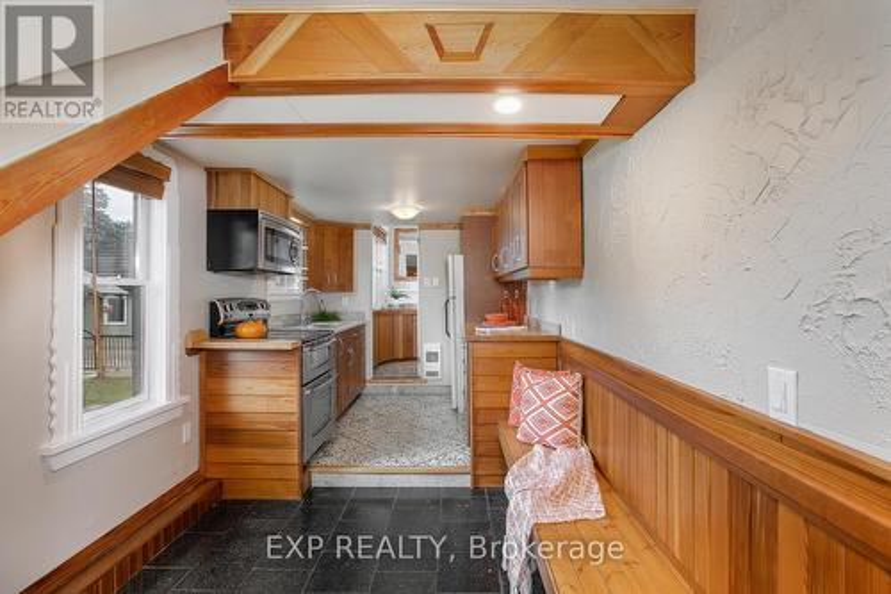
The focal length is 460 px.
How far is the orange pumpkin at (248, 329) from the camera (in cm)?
323.4
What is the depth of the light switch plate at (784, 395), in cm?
112.8
